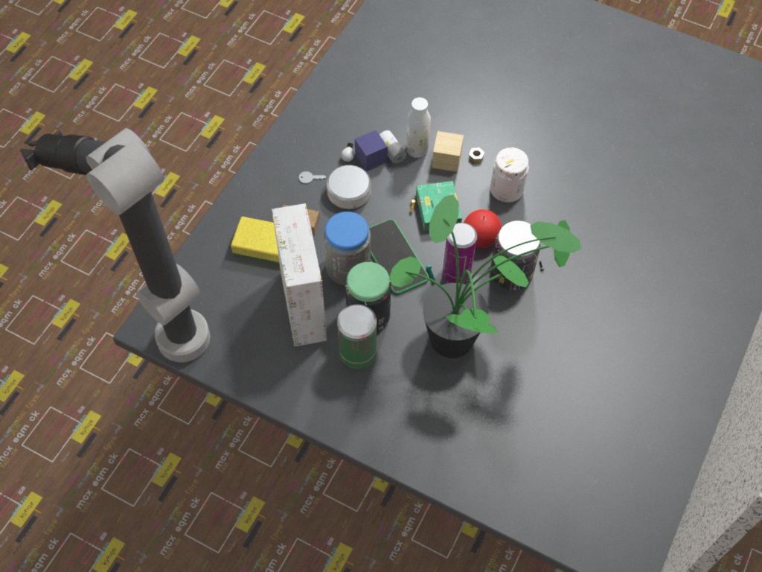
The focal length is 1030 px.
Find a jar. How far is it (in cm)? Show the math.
Pixel: (345, 244)
Edge pixels: (347, 211), (347, 277)
Span in pixels = 277 - 211 = 66 px
Actual span ≈ 12.0 cm
Depth = focal length × actual span / span in pixels = 1030 × 12.0 / 66 = 187.3 cm
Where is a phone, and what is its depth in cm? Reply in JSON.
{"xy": [392, 251], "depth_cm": 192.2}
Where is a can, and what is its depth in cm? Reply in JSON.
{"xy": [464, 252], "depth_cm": 179.6}
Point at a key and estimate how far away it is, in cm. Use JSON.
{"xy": [309, 177], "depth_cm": 201.5}
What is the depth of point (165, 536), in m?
2.372
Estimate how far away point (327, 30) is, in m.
3.187
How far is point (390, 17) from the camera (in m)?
2.241
